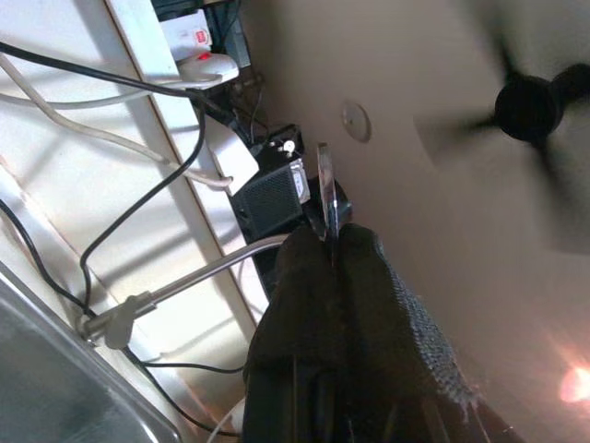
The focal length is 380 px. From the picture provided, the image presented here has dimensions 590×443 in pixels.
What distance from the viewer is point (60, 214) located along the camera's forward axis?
0.437 metres

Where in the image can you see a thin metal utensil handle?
(324, 189)

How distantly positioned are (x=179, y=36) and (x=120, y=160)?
0.161m

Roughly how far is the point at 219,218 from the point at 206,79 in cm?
18.4

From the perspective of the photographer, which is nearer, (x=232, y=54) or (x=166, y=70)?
(x=166, y=70)

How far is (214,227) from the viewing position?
0.522 meters

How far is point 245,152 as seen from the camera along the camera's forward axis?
1.515 ft

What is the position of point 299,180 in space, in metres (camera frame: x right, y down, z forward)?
(0.003, -0.079, 0.699)

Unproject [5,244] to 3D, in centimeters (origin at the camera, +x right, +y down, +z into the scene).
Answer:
(-28.8, 2.1, 36.6)

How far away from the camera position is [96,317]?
448 mm

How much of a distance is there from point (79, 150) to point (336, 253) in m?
0.418

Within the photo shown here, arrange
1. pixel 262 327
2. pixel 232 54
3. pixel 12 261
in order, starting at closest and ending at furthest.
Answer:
pixel 262 327
pixel 12 261
pixel 232 54

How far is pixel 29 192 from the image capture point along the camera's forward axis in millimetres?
407

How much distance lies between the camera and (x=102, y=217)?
0.463 m

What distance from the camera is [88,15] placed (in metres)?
0.345

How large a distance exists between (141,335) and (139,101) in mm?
372

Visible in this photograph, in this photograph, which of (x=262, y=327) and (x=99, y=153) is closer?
(x=262, y=327)

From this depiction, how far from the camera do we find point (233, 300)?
66.1cm
